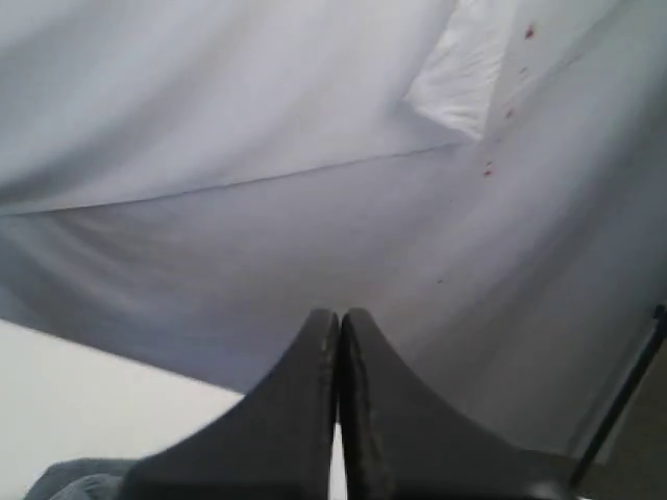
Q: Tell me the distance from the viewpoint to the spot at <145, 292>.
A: In this image, the depth of the spot at <145, 292> is roughly 1186mm.
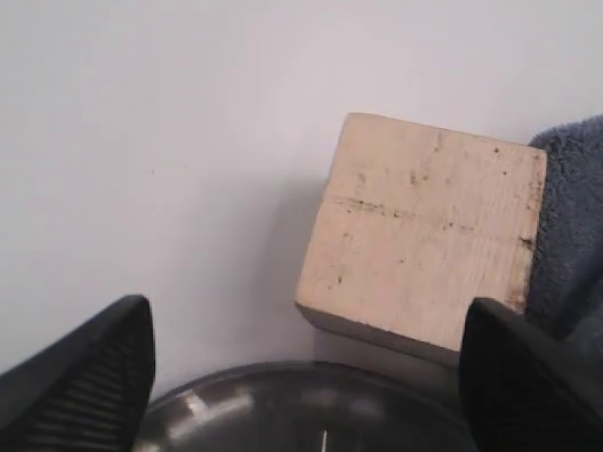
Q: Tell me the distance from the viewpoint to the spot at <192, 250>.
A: In this image, the depth of the spot at <192, 250> is roughly 284mm.
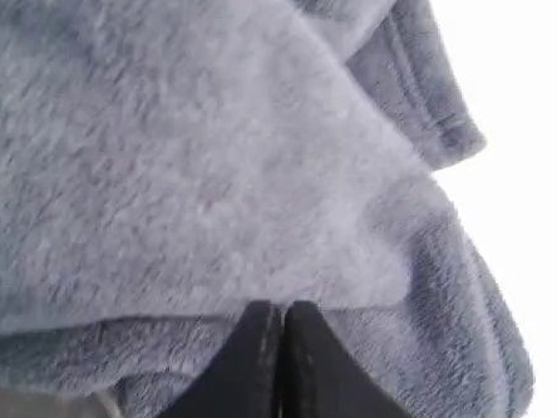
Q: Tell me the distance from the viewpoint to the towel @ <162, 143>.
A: In this image, the depth of the towel @ <162, 143> is roughly 143mm.
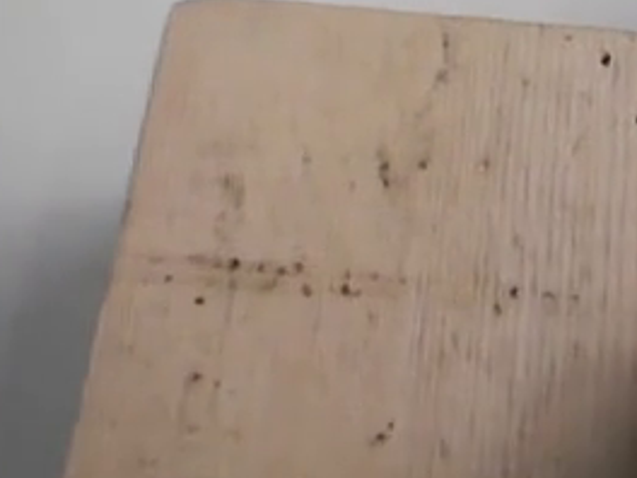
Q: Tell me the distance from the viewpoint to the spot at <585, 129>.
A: In this image, the depth of the spot at <585, 129> is roughly 130mm.
